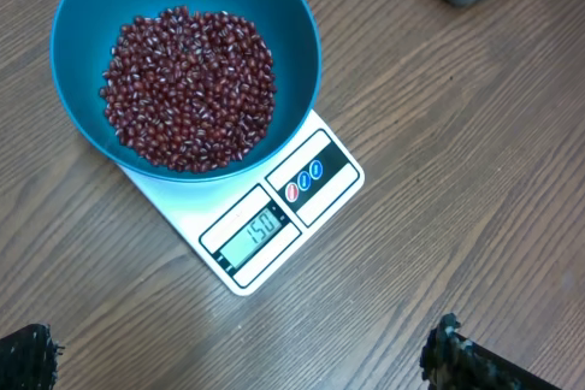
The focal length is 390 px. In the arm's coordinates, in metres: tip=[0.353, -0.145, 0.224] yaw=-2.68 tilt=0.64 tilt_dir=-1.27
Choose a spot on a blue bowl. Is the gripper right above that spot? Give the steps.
Blue bowl: pixel (93, 11)
Where the gripper would land: (211, 298)
Offset right in the picture ≈ -0.087 m
Offset up in the picture ≈ 0.192 m
Picture right, in the arm's axes = (cos(yaw), sin(yaw)) = (cos(-2.68), sin(-2.68)) = (-0.895, -0.445)
Picture up, in the arm's axes = (-sin(yaw), cos(yaw)) = (0.445, -0.895)
Move = offset right × picture right + offset up × picture up = -0.087 × (-0.895, -0.445) + 0.192 × (0.445, -0.895) = (0.163, -0.133) m
Target = tip + move = (0.353, -0.145) + (0.163, -0.133) = (0.516, -0.278) m
Length of the move = √(0.163² + (-0.133)²) = 0.210 m
Lined up (within 0.02 m)? 0.210 ≥ 0.02, so no
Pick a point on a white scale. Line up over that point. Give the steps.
White scale: pixel (248, 216)
Where the gripper would land: (211, 298)
Offset right in the picture ≈ 0.028 m
Offset up in the picture ≈ 0.065 m
Picture right, in the arm's axes = (cos(yaw), sin(yaw)) = (cos(-2.68), sin(-2.68)) = (-0.895, -0.445)
Picture up, in the arm's axes = (-sin(yaw), cos(yaw)) = (0.445, -0.895)
Move = offset right × picture right + offset up × picture up = 0.028 × (-0.895, -0.445) + 0.065 × (0.445, -0.895) = (0.004, -0.071) m
Target = tip + move = (0.353, -0.145) + (0.004, -0.071) = (0.357, -0.216) m
Length of the move = √(0.004² + (-0.071)²) = 0.071 m
Lined up before moving (within 0.02 m)? 0.071 ≥ 0.02, so no
